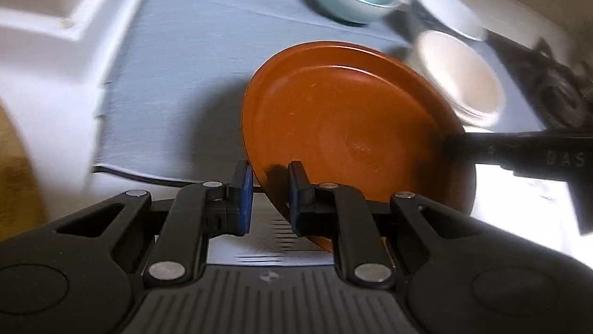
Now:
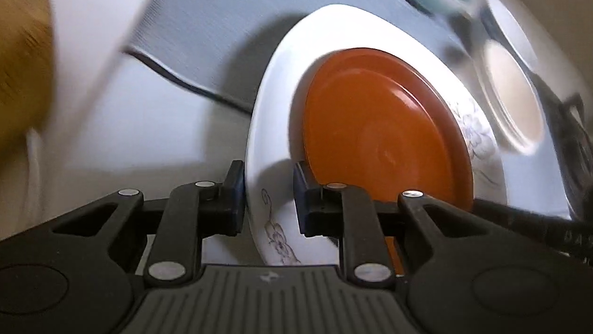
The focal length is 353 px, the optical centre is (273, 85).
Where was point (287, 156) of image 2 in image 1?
hidden
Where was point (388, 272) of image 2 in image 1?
on the gripper
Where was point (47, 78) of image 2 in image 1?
[37, 203]
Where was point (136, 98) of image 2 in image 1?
hidden
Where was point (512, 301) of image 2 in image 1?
on the gripper
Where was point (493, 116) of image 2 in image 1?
hidden
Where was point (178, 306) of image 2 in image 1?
on the gripper
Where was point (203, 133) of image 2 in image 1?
hidden
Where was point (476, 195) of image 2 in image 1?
hidden
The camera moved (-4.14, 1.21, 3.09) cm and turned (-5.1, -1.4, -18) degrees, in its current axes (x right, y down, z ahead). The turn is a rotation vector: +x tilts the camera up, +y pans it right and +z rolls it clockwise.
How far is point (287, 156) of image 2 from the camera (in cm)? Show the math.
Same point in image 1: hidden, so can't triangulate
Depth by eye ≈ 16.1 cm
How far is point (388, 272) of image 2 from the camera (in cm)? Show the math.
Same point in image 1: it moves with the camera, so can't triangulate
Depth by eye ≈ 5.9 cm
